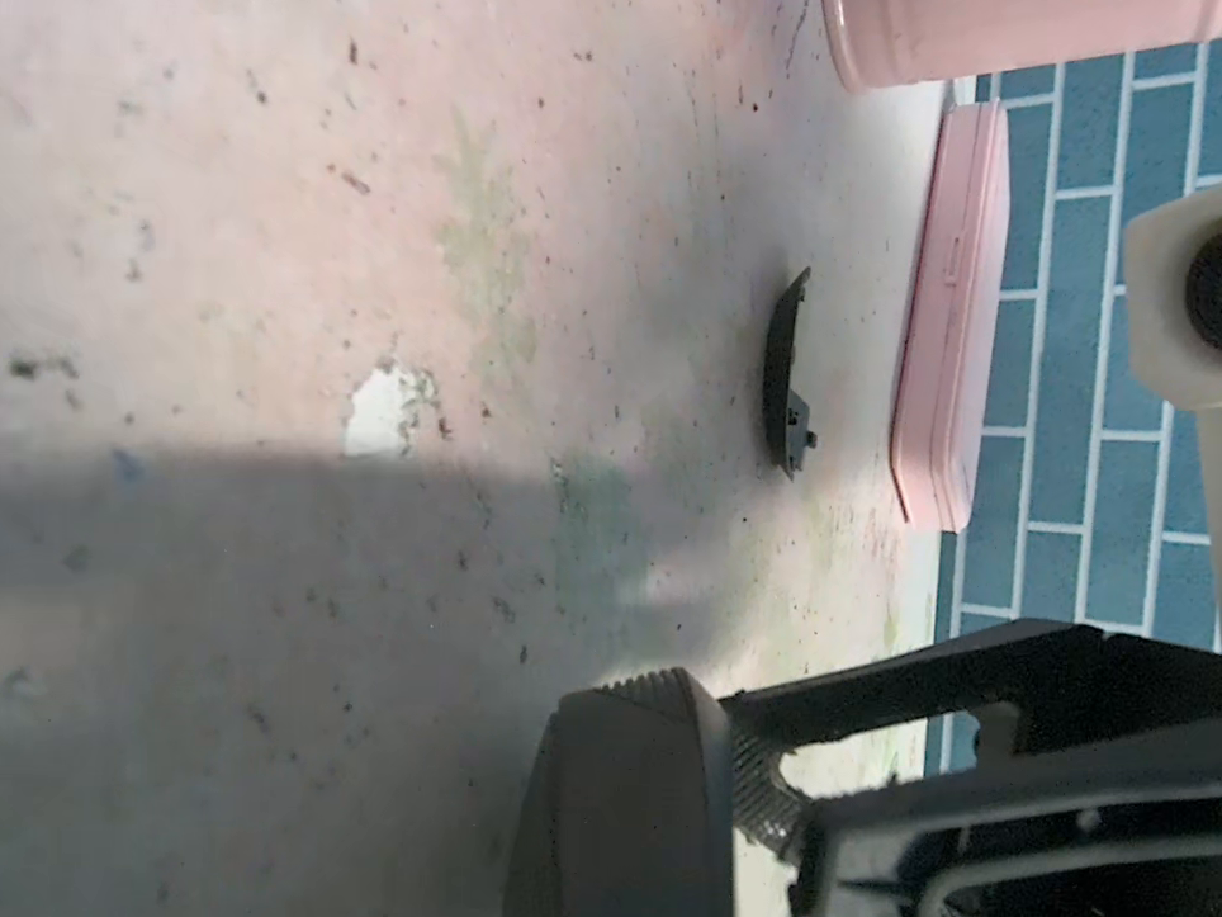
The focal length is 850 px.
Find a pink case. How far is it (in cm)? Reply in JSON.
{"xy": [941, 384], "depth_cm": 37.5}
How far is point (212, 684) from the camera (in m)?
0.085
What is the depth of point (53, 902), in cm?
7.3
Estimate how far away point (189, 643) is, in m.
0.083
